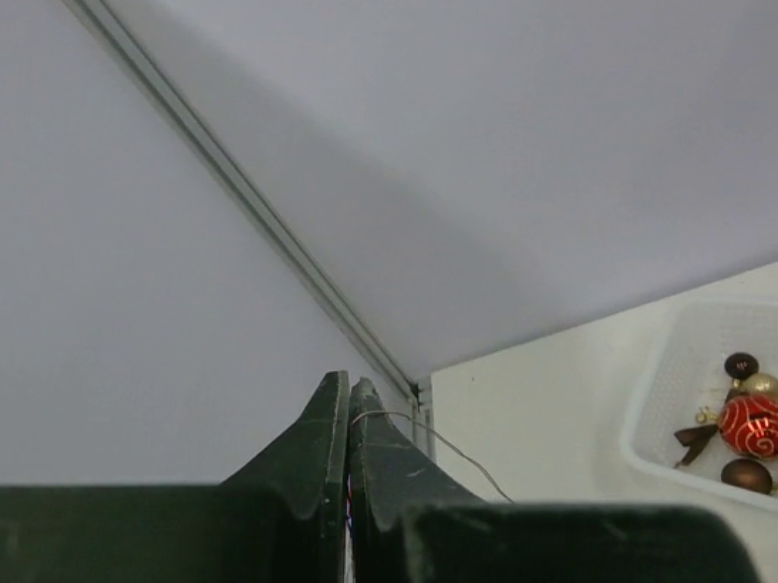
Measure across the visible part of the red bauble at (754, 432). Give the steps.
Physical span ~ 7.0 cm
Edges: (754, 396), (754, 457)
Span in pixels = 457 - 396 = 61 px
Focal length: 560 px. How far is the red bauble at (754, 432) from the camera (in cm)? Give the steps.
Distance = focal length * physical span / span in pixels = 560 * 7.0 / 61 = 64.3 cm
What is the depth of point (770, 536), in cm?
60.6
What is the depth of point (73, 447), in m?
0.446
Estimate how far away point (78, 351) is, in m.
0.480
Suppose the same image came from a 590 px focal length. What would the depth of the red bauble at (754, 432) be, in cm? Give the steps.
Distance = focal length * physical span / span in pixels = 590 * 7.0 / 61 = 67.7 cm
